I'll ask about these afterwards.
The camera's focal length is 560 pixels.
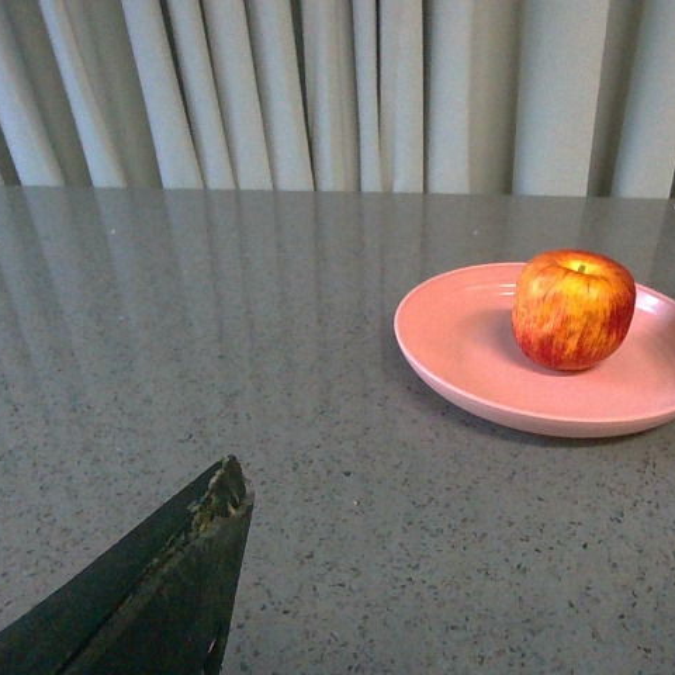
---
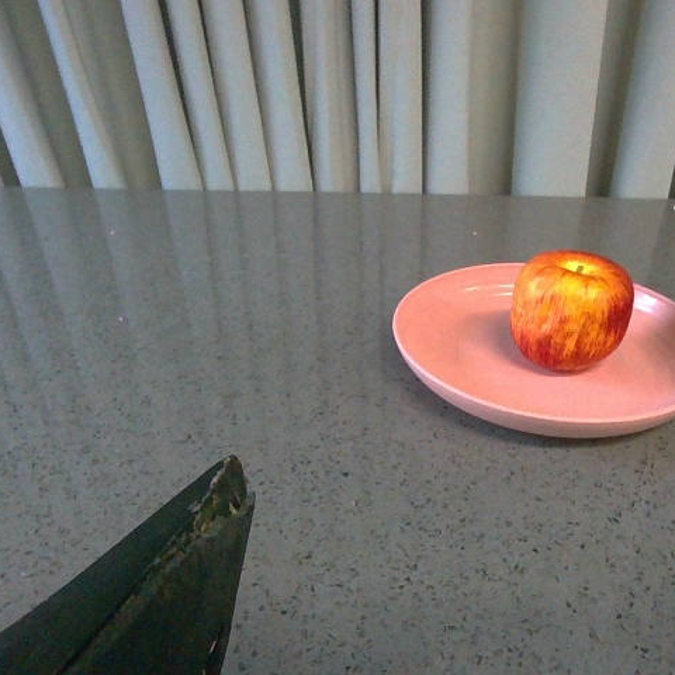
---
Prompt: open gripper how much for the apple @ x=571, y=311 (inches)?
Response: 2.6

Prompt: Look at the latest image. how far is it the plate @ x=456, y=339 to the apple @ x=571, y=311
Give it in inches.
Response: 3.6

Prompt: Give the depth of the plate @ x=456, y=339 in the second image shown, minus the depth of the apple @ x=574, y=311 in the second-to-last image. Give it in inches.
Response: 2.7

